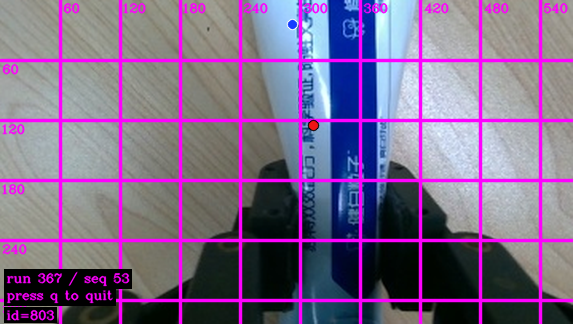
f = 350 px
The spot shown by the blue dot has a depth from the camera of 0.08m.
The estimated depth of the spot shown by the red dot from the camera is 0.08m.
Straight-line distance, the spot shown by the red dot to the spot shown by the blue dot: 0.02m.
